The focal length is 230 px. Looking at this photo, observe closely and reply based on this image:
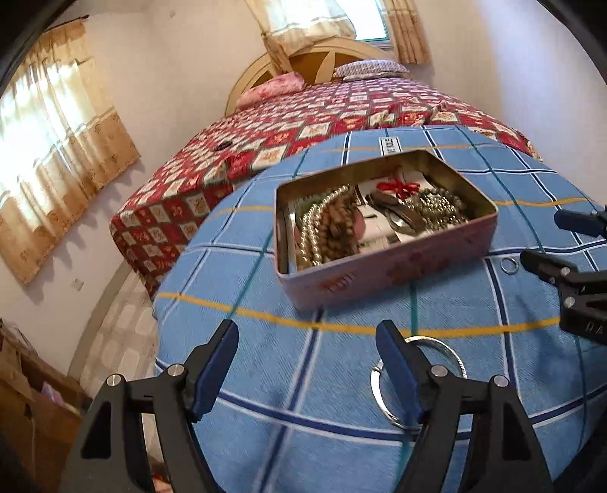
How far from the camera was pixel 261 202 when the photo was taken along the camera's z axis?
0.33m

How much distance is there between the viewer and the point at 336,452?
0.11 meters

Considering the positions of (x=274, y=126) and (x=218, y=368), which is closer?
(x=218, y=368)

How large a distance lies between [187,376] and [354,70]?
6.946 ft

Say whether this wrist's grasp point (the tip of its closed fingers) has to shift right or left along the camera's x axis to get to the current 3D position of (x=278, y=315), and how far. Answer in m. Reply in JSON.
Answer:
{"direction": "left", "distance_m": 0.024}

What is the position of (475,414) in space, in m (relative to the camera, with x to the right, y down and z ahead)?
(0.063, 0.057, 0.055)

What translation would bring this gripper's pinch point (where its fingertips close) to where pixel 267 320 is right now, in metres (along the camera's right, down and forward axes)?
(-0.033, 0.016, 0.065)

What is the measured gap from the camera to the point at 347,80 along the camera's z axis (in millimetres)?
1459

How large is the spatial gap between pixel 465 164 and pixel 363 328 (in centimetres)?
29.8

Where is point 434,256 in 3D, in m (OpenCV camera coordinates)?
(0.103, -0.004, 0.167)

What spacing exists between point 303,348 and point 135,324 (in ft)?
4.87

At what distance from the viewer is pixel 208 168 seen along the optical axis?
62.1 cm

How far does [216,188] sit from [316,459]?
2.127ft

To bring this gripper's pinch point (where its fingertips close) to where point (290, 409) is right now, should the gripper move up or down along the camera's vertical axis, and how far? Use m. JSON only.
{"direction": "down", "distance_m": 0.065}

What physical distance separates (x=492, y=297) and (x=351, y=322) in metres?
0.12

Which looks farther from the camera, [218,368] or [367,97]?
[367,97]

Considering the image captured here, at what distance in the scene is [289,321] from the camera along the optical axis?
0.19 meters

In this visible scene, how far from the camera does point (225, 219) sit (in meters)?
0.32

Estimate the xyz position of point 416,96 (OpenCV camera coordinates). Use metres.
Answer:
(0.434, -0.647, 0.674)

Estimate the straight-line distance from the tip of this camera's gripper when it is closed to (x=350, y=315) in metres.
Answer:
0.07

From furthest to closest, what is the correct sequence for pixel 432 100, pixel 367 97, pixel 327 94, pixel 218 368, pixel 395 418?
pixel 327 94 > pixel 367 97 > pixel 432 100 > pixel 395 418 > pixel 218 368

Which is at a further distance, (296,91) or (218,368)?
(296,91)

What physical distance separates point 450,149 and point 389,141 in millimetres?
114

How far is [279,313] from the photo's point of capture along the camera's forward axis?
0.20m

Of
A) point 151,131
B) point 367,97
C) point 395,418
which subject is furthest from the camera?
point 151,131

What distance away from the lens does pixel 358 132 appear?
422 millimetres

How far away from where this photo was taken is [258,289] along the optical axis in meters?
0.22
